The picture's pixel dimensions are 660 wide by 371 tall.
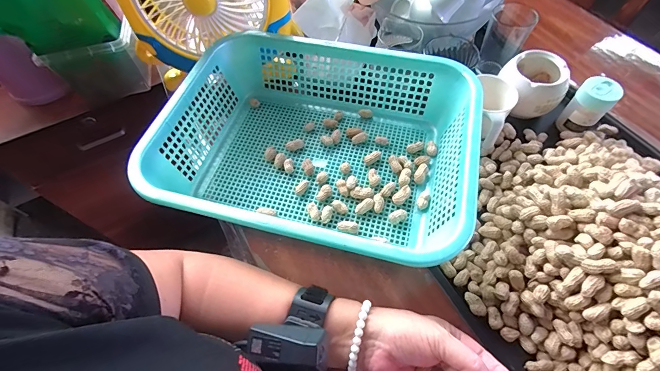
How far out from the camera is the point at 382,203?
1.445ft

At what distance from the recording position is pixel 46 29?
0.506 meters

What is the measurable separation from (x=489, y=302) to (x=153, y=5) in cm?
62.3

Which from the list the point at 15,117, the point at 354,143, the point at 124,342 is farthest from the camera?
the point at 15,117

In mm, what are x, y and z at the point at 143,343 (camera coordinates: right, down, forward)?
(-109, 93, 192)

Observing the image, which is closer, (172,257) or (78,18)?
(172,257)

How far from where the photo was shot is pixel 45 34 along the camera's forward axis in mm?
511

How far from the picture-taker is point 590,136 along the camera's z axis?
1.613ft

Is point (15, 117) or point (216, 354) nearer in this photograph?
point (216, 354)

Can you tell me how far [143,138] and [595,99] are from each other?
0.603 meters

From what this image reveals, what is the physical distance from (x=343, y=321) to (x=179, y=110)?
1.097 feet

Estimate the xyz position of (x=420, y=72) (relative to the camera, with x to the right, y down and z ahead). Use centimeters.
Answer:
(12.9, -16.1, 46.8)

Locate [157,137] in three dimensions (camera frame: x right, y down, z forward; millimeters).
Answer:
(-215, -59, 409)

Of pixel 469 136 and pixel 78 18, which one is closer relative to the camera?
pixel 469 136

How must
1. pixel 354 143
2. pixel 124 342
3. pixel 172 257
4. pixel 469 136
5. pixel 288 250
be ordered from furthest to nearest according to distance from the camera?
pixel 354 143 → pixel 288 250 → pixel 469 136 → pixel 172 257 → pixel 124 342

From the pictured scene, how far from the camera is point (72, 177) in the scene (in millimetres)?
761

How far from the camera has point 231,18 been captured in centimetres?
49.3

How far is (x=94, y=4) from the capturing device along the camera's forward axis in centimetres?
54.4

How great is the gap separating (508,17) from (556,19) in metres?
0.214

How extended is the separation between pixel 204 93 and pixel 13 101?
48.8cm

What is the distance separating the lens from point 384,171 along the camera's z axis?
475mm

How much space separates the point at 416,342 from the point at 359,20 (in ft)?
1.648

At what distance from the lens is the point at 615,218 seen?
34.4 centimetres
